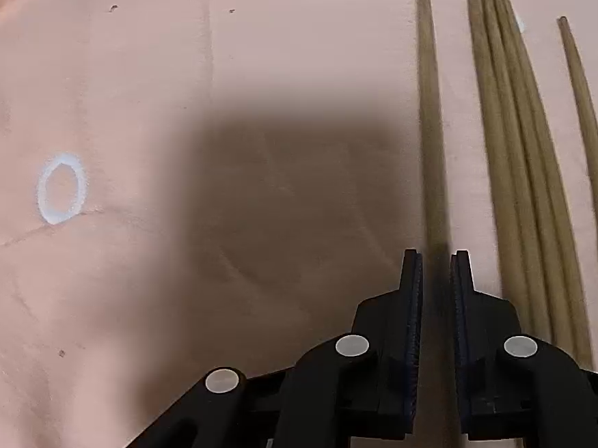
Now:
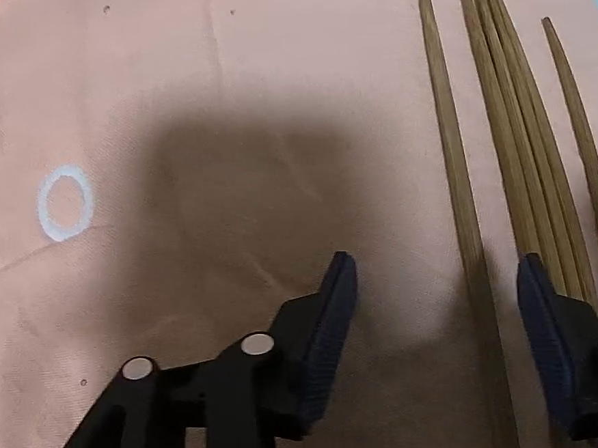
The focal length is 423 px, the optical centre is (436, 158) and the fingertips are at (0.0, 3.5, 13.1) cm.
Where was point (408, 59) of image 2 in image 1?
[400, 57]
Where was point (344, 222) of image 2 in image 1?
[313, 219]
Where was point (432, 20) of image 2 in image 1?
[428, 17]
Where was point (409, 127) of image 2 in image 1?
[392, 127]
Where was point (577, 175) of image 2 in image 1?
[578, 183]
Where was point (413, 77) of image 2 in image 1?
[403, 75]
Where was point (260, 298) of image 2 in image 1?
[220, 289]
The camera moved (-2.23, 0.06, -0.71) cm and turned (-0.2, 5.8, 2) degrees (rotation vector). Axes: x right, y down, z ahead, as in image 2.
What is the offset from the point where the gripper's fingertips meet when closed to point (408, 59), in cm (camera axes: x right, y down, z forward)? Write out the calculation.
Match in image 1: (400, 57)
Lens distortion: small
With the camera's turn undone = (400, 57) rotated by (0.2, -5.8, -2) degrees = (353, 56)
Shift in x = 353 - 408 = -55 px
Pixels from centre = 353 - 436 = -83 px
Depth = (focal length * move right - pixels from centre * move ahead) / shift = (423 * (-2.23) - (-83) * (-0.71)) / (-55) = (-943.29 - 58.93) / (-55) = -1002.22 / (-55) = 18.2 cm
Right of the camera = (x - centre x) * depth / focal length = (408 - 436) * 18.2 / 423 = -1.2 cm
Down from the camera = (y - centre y) * depth / focal length = (59 - 158) * 18.2 / 423 = -4.3 cm
Offset = (right, down, depth) - fingertips = (-1.2, -4.3, 18.2) - (0.0, 3.5, 13.1) = (-1.2, -7.8, 5.1) cm
Between the fingers? no
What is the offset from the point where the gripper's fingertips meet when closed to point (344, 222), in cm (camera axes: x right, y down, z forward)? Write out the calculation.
Match in image 1: (313, 219)
Lens distortion: small
With the camera's turn undone = (313, 219) rotated by (0.2, -5.8, -2) degrees = (267, 225)
Shift in x = 267 - 344 = -77 px
Pixels from centre = 267 - 436 = -169 px
Depth = (focal length * move right - pixels from centre * move ahead) / shift = (423 * (-2.23) - (-169) * (-0.71)) / (-77) = (-943.29 - 119.99) / (-77) = -1063.28 / (-77) = 13.8 cm
Right of the camera = (x - centre x) * depth / focal length = (344 - 436) * 13.8 / 423 = -3.0 cm
Down from the camera = (y - centre y) * depth / focal length = (222 - 158) * 13.8 / 423 = 2.1 cm
Offset = (right, down, depth) - fingertips = (-3.0, 2.1, 13.8) - (0.0, 3.5, 13.1) = (-3.0, -1.4, 0.7) cm
Between the fingers? maybe
